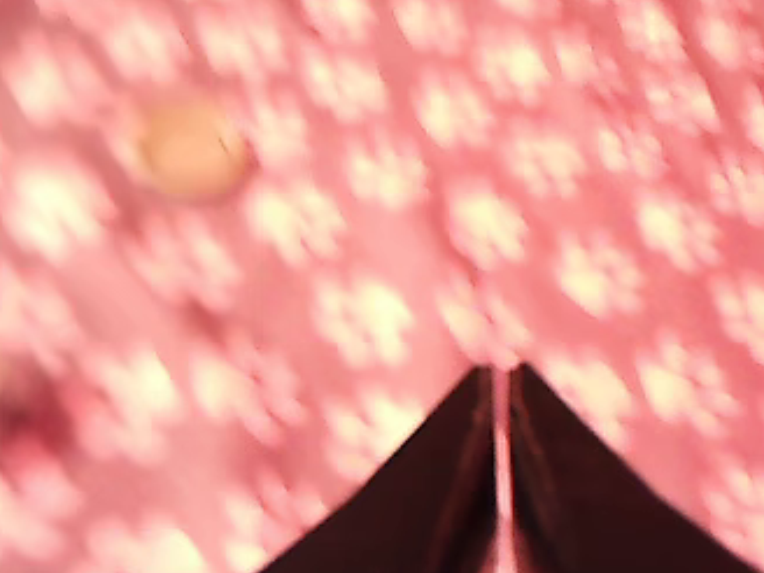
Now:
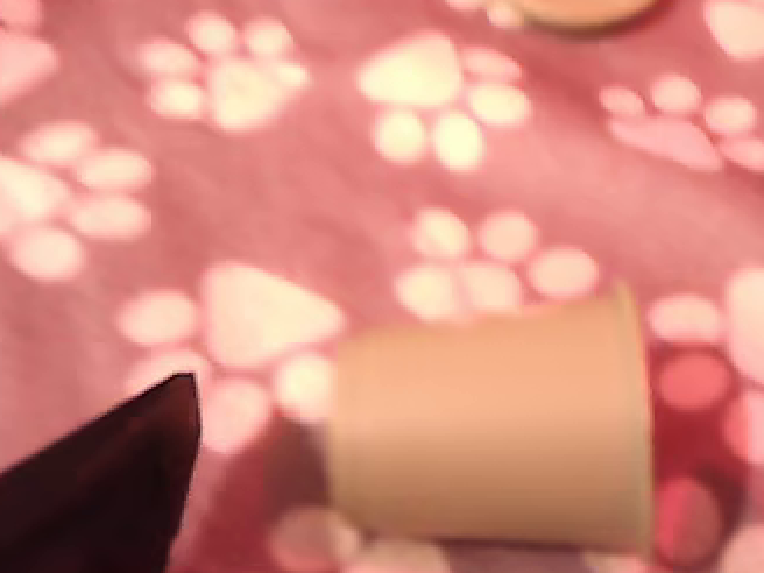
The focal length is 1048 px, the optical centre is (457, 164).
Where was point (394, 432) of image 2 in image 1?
out of view
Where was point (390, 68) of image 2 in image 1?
[48, 187]
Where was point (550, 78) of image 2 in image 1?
[134, 221]
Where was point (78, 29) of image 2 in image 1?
out of view
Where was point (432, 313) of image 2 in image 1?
out of view
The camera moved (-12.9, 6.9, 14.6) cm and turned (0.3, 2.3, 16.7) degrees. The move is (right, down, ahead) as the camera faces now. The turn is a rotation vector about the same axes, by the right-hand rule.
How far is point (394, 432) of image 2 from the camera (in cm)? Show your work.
Match in image 1: out of view, so can't triangulate
Depth by eye ≈ 12.3 cm
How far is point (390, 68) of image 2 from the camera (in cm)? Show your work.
Match in image 1: (48, 187)
Lens distortion: small
Corrected for the turn = (48, 187) rotated by (-0.3, -2.3, -16.7) degrees = (24, 318)
Parallax in x = 24 − 390 = -366 px
Pixels from centre = 24 − 457 = -433 px
Depth = (focal length × move right − pixels from centre × move ahead) / parallax = (1048 × (-12.9) − (-433) × 14.6) / (-366) = (-13519.2 − (-6321.8)) / (-366) = -7197.4 / (-366) = 19.7 cm
